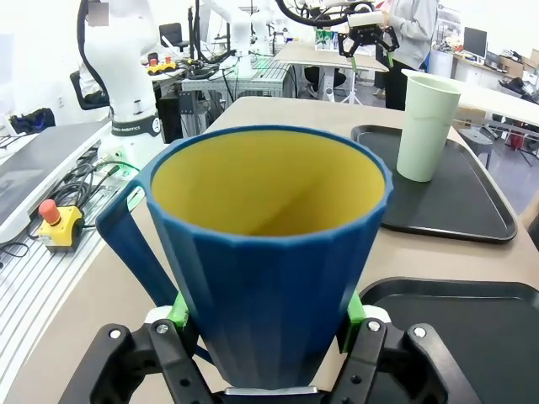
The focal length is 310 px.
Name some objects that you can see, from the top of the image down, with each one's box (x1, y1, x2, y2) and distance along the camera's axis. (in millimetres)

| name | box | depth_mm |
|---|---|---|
| black office chair | [159, 23, 189, 51] | 3725 |
| black computer monitor | [463, 27, 488, 58] | 2788 |
| cardboard box | [500, 56, 524, 78] | 2758 |
| black office chair | [70, 71, 109, 110] | 1987 |
| light green cup | [397, 74, 461, 182] | 374 |
| black tray | [352, 125, 517, 243] | 413 |
| black tray | [360, 278, 539, 404] | 234 |

